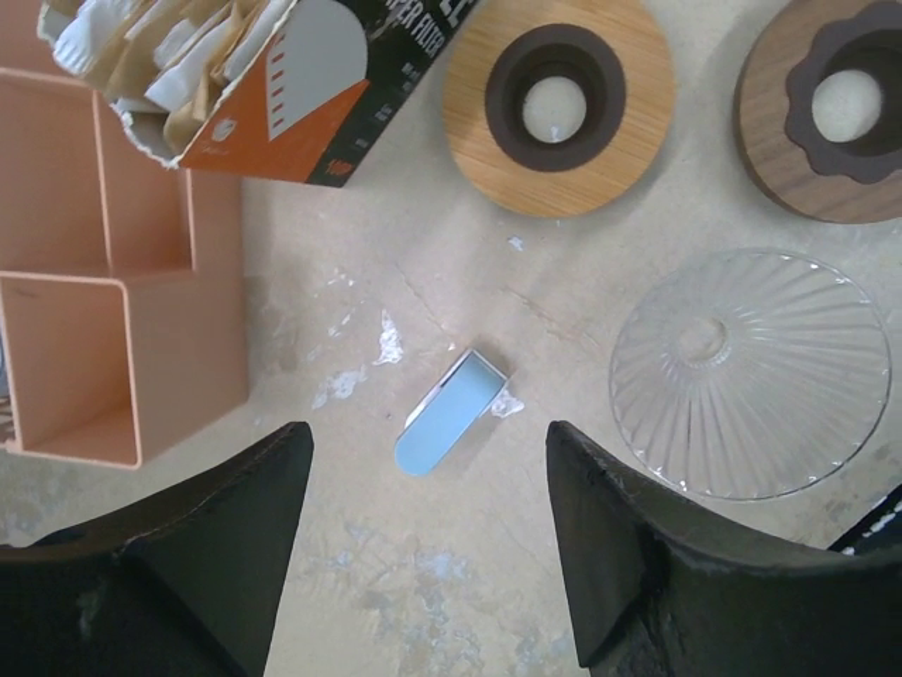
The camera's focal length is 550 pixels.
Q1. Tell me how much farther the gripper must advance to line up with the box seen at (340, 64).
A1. Roughly 5.1in

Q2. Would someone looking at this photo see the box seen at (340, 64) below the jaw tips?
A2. No

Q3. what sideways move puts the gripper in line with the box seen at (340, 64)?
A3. Left: 1.3in

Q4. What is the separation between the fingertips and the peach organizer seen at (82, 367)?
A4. Roughly 8.7in

